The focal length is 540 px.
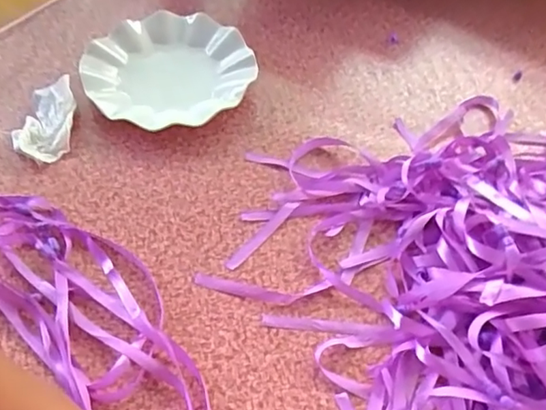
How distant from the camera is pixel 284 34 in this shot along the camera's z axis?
2.173ft

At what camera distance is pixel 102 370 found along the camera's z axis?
416 mm

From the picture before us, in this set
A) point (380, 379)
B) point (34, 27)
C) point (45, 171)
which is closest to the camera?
point (380, 379)

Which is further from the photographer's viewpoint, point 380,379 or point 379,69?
point 379,69

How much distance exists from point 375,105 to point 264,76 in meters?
0.131

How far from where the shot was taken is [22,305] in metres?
0.441

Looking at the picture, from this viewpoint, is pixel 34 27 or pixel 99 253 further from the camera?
pixel 34 27

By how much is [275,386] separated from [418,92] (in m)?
0.366

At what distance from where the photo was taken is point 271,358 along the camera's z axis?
430mm

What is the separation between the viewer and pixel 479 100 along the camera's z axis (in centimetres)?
59.6

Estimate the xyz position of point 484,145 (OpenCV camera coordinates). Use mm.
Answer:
(210, -59, 544)

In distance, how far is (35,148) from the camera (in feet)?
1.789

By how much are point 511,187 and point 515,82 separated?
7.84 inches

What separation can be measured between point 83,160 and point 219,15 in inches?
11.68

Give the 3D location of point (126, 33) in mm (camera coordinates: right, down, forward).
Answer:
(-178, -208, 657)

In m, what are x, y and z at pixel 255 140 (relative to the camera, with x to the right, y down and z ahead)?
(-0.019, -0.067, 0.568)

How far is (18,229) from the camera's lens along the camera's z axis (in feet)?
1.593

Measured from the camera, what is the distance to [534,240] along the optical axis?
0.432 meters

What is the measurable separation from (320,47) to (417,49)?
115 mm

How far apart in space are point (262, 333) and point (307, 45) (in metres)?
0.367

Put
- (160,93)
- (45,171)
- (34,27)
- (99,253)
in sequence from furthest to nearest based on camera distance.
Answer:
(34,27)
(160,93)
(45,171)
(99,253)

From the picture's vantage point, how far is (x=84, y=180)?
0.533 m

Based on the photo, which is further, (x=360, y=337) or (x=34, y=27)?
(x=34, y=27)
